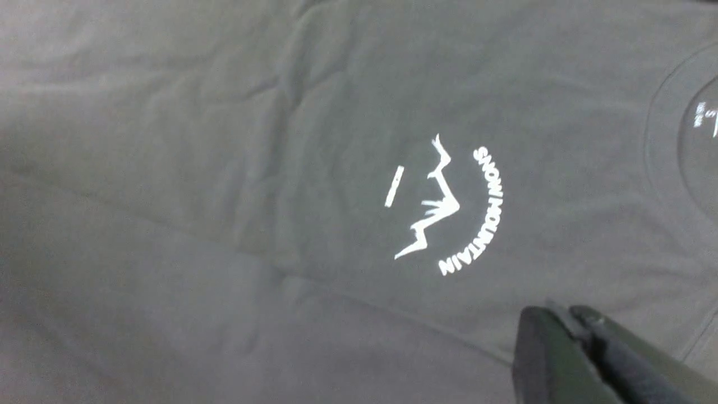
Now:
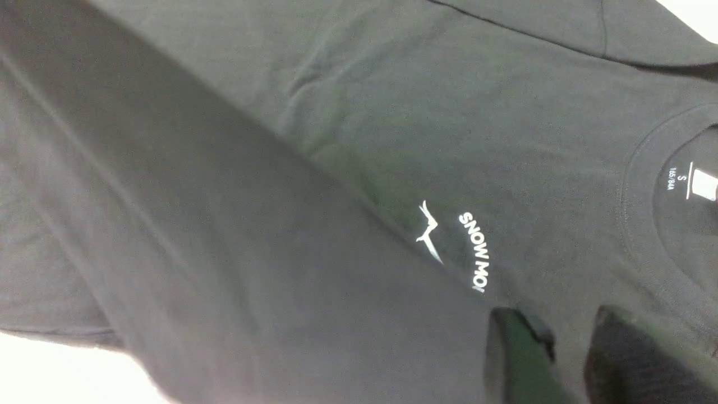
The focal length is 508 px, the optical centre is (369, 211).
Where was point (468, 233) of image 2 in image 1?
[482, 169]
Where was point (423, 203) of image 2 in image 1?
[436, 137]
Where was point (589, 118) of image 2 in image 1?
[616, 48]
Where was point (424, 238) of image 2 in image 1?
[436, 174]
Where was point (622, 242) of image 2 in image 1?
[642, 180]
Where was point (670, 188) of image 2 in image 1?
[696, 125]
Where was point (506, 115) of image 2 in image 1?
[528, 43]
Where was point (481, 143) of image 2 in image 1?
[499, 74]
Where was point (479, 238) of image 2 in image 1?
[493, 174]
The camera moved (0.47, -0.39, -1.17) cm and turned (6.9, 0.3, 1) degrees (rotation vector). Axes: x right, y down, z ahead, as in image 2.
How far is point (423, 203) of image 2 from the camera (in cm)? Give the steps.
Match in image 1: (436, 137)
Lens distortion: small
With the camera's turn undone = (436, 137) rotated by (-6.9, -0.3, -1) degrees = (432, 198)
Shift in x = 432 − 423 = 9 px, too small to triangulate
Depth by eye ≈ 35.7 cm
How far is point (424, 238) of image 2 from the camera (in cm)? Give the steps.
Match in image 1: (436, 174)
Lens distortion: small
With the camera's turn undone = (436, 174) rotated by (-6.9, -0.3, -1) degrees = (433, 234)
Shift in x = 433 − 424 = 9 px, too small to triangulate
Depth by eye ≈ 34.7 cm
